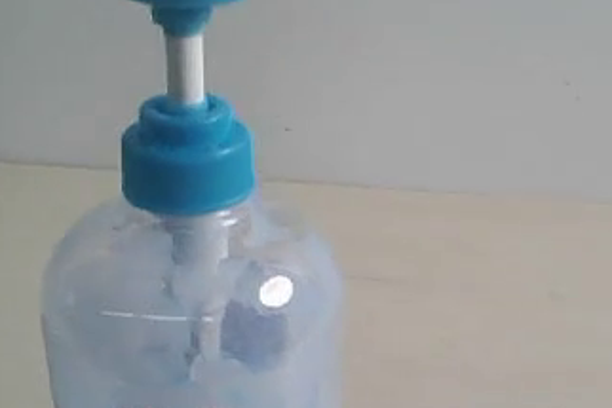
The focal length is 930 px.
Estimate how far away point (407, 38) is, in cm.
65.3
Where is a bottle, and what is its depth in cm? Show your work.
Position in the image: (192, 302)
Edges: (42, 310), (340, 304)
Apparent size = sqrt((340 - 42)**2 + (310 - 304)**2) = 298 px
True size ~ 8.5 cm
Depth = focal length * true size / apparent size = 930 * 8.5 / 298 = 26.5 cm
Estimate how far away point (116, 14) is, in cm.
67.4
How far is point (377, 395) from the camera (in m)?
0.498
